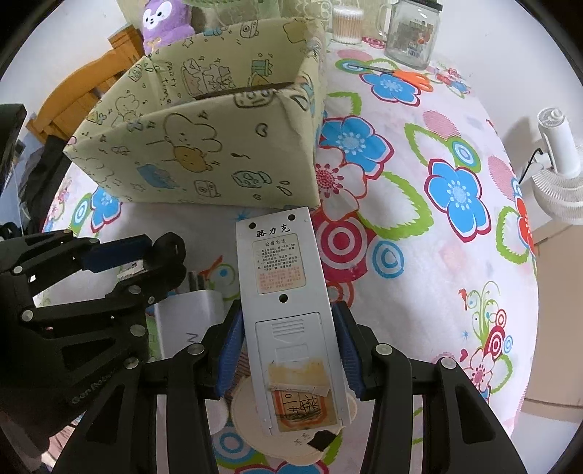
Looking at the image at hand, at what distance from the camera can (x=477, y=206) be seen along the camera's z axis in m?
0.153

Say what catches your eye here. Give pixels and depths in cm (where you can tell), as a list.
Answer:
- long white remote [282,291]: 10.8 cm
- cartoon-print box [204,145]: 9.8 cm
- glossy glass jar [411,32]
- matt printed cloth [418,153]: 17.4 cm
- smooth grey plastic remote [287,310]: 10.4 cm

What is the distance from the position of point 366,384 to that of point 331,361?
0.105ft

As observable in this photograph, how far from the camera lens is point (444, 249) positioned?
0.146 meters

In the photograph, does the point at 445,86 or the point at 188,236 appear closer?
the point at 188,236

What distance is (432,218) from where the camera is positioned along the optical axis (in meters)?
0.153

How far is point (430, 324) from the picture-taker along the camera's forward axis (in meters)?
0.131

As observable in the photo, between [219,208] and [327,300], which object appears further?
[219,208]

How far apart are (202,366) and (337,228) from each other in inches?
4.93

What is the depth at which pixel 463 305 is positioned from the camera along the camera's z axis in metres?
0.131

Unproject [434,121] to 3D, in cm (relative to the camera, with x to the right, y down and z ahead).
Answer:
(16.7, -14.7, 18.8)

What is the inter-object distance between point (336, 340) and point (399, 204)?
0.119 metres

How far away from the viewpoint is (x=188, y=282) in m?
0.155

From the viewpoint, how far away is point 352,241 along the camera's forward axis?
15.5 centimetres

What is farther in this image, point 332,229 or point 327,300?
point 332,229

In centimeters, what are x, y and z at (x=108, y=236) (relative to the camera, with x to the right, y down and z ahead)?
(-19.1, -1.4, 17.8)

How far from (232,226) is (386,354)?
5.34 inches

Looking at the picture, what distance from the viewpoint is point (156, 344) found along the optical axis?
0.136 m
